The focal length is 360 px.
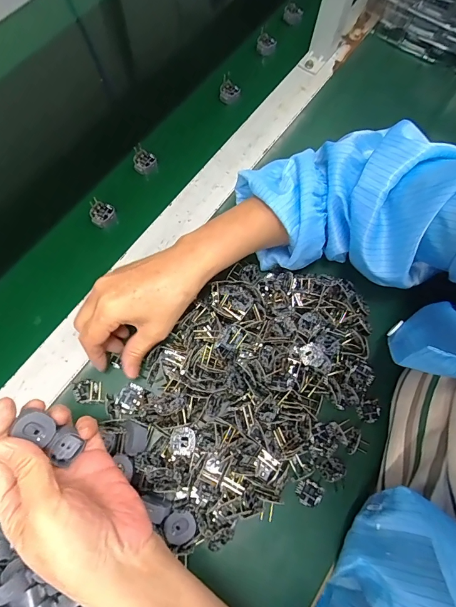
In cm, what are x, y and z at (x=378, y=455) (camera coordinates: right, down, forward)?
(14.5, 14.7, 34.7)

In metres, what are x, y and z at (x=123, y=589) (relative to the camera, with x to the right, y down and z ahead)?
(-0.063, 0.172, 0.217)

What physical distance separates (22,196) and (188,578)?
32.23 inches

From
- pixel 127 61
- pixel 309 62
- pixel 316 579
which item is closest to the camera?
pixel 316 579

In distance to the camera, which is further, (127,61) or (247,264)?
(127,61)

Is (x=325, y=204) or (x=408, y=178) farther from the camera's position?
(x=325, y=204)

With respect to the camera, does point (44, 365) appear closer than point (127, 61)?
Yes

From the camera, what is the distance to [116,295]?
0.972 feet

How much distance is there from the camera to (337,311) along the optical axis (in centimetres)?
39.0

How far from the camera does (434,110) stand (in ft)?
1.776

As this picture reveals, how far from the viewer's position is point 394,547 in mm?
261

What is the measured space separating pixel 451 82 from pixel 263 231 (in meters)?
0.426

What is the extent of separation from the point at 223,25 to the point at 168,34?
0.179m

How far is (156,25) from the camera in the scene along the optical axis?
108.9 cm

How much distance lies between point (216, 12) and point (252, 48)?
2.241 ft

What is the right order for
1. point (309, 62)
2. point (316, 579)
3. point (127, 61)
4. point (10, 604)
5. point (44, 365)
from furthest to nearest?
point (127, 61), point (309, 62), point (44, 365), point (316, 579), point (10, 604)

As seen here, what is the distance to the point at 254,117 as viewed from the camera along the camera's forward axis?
461 mm

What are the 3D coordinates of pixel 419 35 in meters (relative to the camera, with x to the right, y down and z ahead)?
(0.268, -0.375, 0.504)

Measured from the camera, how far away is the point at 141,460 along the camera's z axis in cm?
32.8

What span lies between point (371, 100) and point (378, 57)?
2.18 inches

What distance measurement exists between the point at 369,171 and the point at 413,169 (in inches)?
1.40

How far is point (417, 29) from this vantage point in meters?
0.499

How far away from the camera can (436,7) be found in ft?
1.533
